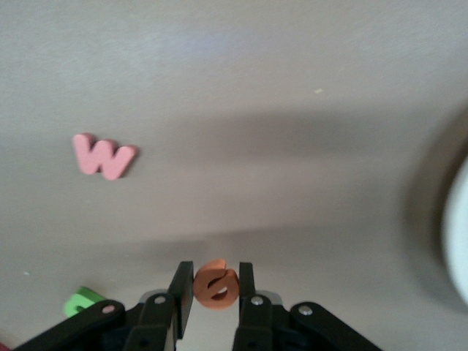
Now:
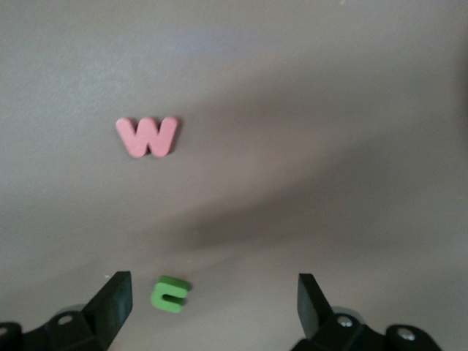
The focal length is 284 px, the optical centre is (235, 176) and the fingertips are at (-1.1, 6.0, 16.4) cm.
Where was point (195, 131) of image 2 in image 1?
[151, 164]
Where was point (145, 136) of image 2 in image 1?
[99, 157]
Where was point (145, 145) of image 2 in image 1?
[97, 165]
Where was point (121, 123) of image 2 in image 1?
[78, 138]
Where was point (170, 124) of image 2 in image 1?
[126, 153]
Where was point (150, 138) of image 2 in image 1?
[103, 160]
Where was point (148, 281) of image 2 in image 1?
[67, 289]
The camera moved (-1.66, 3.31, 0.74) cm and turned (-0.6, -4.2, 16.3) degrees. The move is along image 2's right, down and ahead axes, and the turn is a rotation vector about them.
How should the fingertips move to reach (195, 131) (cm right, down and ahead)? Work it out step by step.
Match in image 1: (151, 164)
Lens distortion: small
Without the rotation = (151, 164) rotated by (0.6, 4.2, -16.3) degrees = (173, 182)
Shift in y = 182 - 131 = 51 px
Pixels from centre = 182 - 176 = 6 px
Depth = (focal length * move down - pixels from centre * move ahead) / shift = (284 * 3.31 - 6 * 0.74) / 51 = (940.04 - 4.44) / 51 = 935.6 / 51 = 18.3 cm
Right of the camera = (x - centre x) * depth / focal length = (195 - 235) * 18.3 / 284 = -2.6 cm
Down from the camera = (y - centre y) * depth / focal length = (131 - 176) * 18.3 / 284 = -2.9 cm
Offset = (right, down, depth) - fingertips = (-2.6, -2.9, 18.3) - (-1.1, 6.0, 16.4) = (-1.5, -8.9, 1.9) cm
Would closing now pinch that exact spot? no
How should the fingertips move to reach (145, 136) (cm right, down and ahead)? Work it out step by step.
Match in image 1: (99, 157)
Lens distortion: small
Without the rotation = (99, 157) rotated by (0.6, 4.2, -16.3) degrees = (123, 190)
Shift in y = 190 - 136 = 54 px
Pixels from centre = 190 - 176 = 14 px
Depth = (focal length * move down - pixels from centre * move ahead) / shift = (284 * 3.31 - 14 * 0.74) / 54 = (940.04 - 10.36) / 54 = 929.68 / 54 = 17.2 cm
Right of the camera = (x - centre x) * depth / focal length = (145 - 235) * 17.2 / 284 = -5.5 cm
Down from the camera = (y - centre y) * depth / focal length = (136 - 176) * 17.2 / 284 = -2.4 cm
Offset = (right, down, depth) - fingertips = (-5.5, -2.4, 17.2) - (-1.1, 6.0, 16.4) = (-4.4, -8.4, 0.8) cm
Would closing now pinch that exact spot? no
